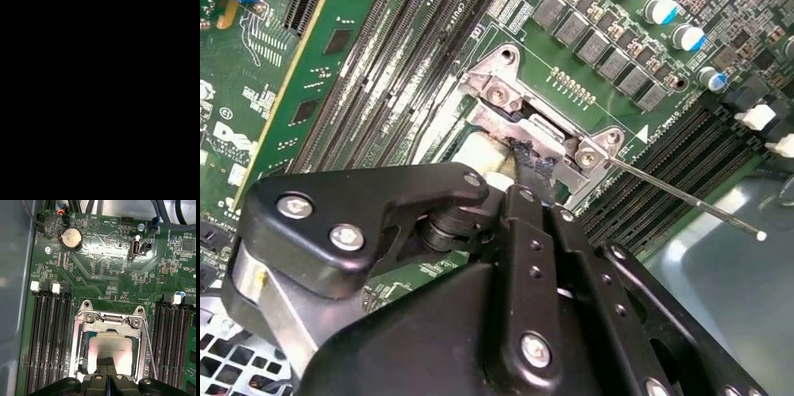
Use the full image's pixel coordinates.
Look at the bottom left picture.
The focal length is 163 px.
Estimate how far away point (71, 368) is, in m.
0.165
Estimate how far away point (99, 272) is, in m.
0.170
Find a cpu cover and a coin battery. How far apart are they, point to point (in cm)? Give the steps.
Cpu cover: pixel (107, 325), depth ≈ 16.1 cm
Coin battery: pixel (70, 238), depth ≈ 16.4 cm
Difference across the image ≈ 9.6 cm
Depth difference = 16.4 - 16.1 = 0.3 cm
Straight-line distance = √(difference across the image² + depth difference²) = √(9.6² + 0.3²) = 9.6 cm
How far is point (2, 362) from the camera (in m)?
0.140
